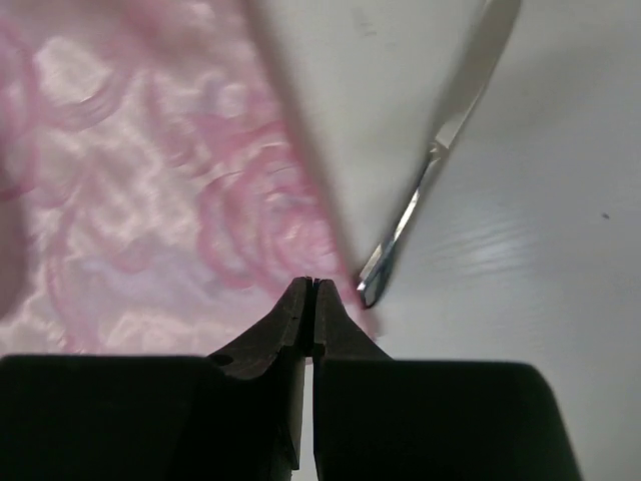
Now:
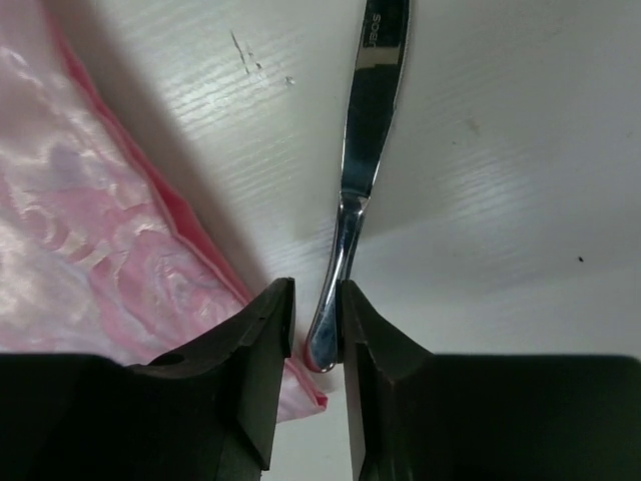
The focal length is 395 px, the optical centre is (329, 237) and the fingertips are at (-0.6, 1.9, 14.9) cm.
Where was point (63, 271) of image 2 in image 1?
[179, 187]
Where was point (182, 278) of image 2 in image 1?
[281, 198]
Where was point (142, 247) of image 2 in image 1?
[254, 168]
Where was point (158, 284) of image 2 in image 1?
[257, 205]
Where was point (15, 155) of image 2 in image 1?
[175, 84]
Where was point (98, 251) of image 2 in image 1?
[214, 171]
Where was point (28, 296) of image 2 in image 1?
[141, 210]
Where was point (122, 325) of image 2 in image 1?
[214, 245]
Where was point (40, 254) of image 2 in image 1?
[165, 170]
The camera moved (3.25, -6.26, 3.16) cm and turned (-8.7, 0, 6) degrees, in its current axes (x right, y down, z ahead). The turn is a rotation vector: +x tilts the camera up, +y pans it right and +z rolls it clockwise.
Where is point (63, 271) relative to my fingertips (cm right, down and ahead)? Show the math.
Same point in image 1: (179, 187)
Lens distortion: small
Corrected for the turn = (179, 187) rotated by (8.7, 0, -6) degrees = (167, 141)
Shift in y = 141 - 271 = -130 px
Pixels from centre = 141 - 237 = -96 px
Depth = (focal length × move down - pixels from centre × move ahead) / shift = (395 × (-6.26) - (-96) × 3.16) / (-130) = (-2472.7 - (-303.36)) / (-130) = -2169.34 / (-130) = 16.7 cm
Right of the camera ≈ -11.4 cm
Down from the camera ≈ 1.4 cm
From the fingertips = (right, down, depth) - fingertips = (-11.4, 1.4, 16.7) - (-0.6, 1.9, 14.9) = (-10.8, -0.5, 1.8) cm
Between the fingers? no
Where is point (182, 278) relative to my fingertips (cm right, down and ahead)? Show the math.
Same point in image 1: (281, 198)
Lens distortion: small
Corrected for the turn = (281, 198) rotated by (8.7, 0, -6) degrees = (273, 142)
Shift in y = 142 - 278 = -136 px
Pixels from centre = 142 - 237 = -95 px
Depth = (focal length × move down - pixels from centre × move ahead) / shift = (395 × (-6.26) - (-95) × 3.16) / (-136) = (-2472.7 - (-300.2)) / (-136) = -2172.5 / (-136) = 16.0 cm
Right of the camera = (x - centre x) × depth / focal length = (182 - 329) × 16.0 / 395 = -6.0 cm
Down from the camera = (y - centre y) × depth / focal length = (278 - 237) × 16.0 / 395 = 1.7 cm
From the fingertips = (right, down, depth) - fingertips = (-6.0, 1.7, 16.0) - (-0.6, 1.9, 14.9) = (-5.4, -0.2, 1.1) cm
Between the fingers? no
